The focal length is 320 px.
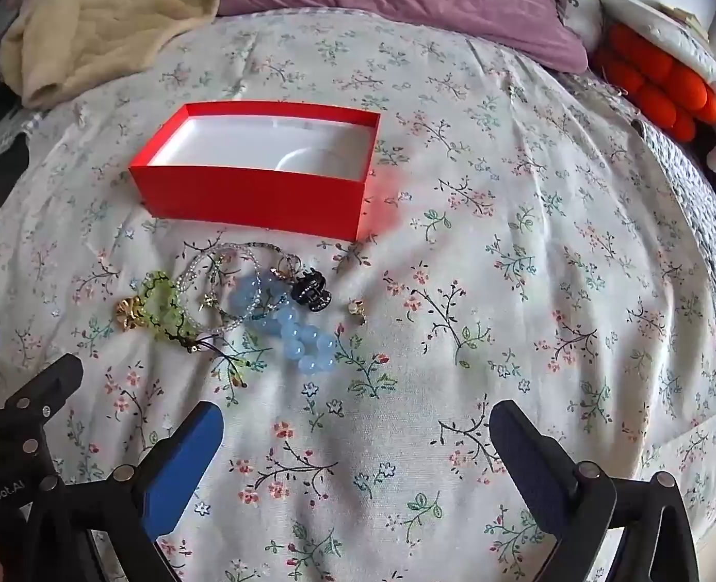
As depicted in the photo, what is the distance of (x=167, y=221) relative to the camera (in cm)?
22.3

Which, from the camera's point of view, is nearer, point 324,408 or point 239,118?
point 324,408

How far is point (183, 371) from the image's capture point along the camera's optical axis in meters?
0.171

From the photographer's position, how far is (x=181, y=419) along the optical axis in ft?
0.507

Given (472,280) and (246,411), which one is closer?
(246,411)

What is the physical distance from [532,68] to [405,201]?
40.4cm

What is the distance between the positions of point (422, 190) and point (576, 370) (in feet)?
0.616

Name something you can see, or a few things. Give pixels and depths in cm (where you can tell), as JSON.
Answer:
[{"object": "beige blanket", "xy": [95, 20]}, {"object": "green bead bracelet", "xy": [162, 304]}, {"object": "orange cushion", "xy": [670, 85]}, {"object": "blue bead bracelet", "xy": [302, 340]}, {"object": "purple pillow", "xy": [405, 11]}, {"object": "gold ornament", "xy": [131, 312], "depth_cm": 18.2}]

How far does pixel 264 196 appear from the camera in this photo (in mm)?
198

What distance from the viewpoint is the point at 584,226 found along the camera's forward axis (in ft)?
0.833

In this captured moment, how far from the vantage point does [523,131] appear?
31.0cm

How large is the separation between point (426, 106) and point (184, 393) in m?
0.361

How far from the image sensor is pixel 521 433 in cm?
7.9

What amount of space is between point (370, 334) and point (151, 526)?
161 mm

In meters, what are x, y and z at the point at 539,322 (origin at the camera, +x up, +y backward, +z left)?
(-0.021, -0.207, -0.134)

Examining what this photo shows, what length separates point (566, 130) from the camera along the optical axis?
12.70 inches

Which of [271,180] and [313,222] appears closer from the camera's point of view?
[271,180]

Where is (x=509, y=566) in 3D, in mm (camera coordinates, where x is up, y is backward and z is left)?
(-168, -122, -95)
